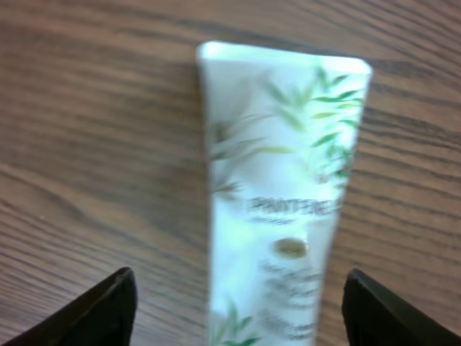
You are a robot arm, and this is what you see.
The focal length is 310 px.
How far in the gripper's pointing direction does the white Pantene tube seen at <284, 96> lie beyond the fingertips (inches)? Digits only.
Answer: 2.8
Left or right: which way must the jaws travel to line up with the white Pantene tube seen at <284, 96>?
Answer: right
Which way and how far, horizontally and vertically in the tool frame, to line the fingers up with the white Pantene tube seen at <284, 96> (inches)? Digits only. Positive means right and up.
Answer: (0.8, 1.7)
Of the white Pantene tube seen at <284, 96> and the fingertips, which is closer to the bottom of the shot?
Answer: the fingertips
